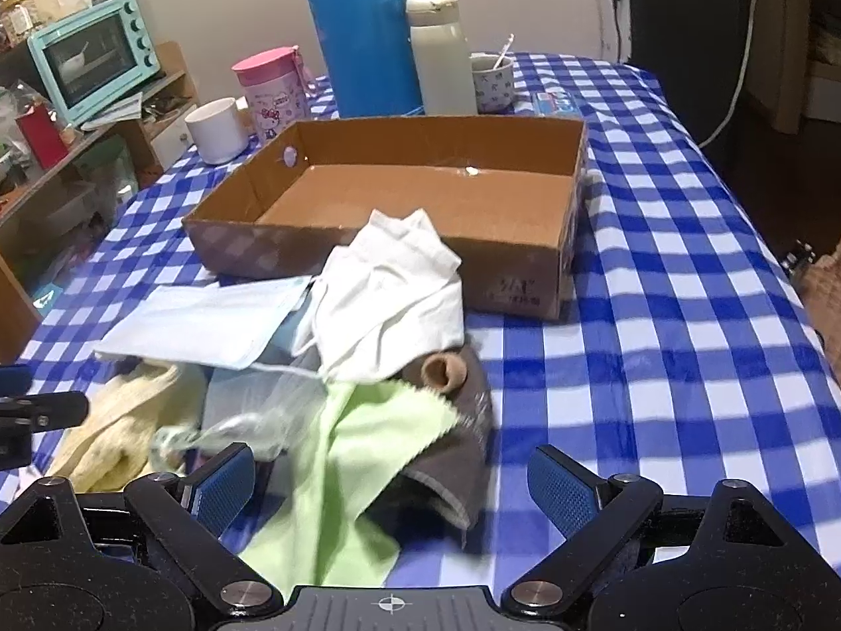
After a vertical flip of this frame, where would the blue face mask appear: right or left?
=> left
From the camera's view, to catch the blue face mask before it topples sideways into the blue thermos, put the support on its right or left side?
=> right
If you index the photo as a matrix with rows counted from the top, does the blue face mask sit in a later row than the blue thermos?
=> yes
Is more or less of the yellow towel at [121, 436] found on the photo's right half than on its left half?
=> less
